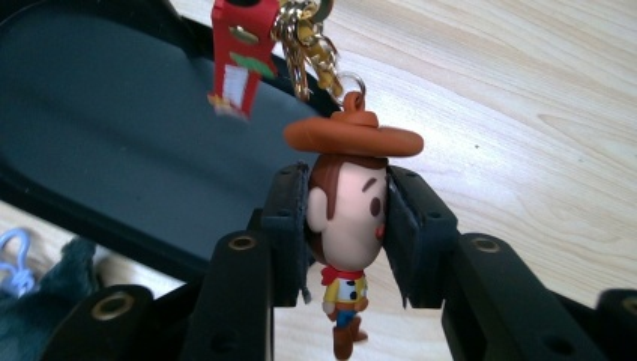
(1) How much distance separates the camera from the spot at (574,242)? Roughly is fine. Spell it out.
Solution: twenty-three centimetres
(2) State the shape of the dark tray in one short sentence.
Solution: The tray is elongated with rounded ends.
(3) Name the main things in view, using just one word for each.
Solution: Keychain, gripper, tray, table, strap, chain, cord, fabric
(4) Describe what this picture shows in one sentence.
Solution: A black gripper holds a cowboy figure keychain by its head above a light wooden surface, with a dark tray beside it.
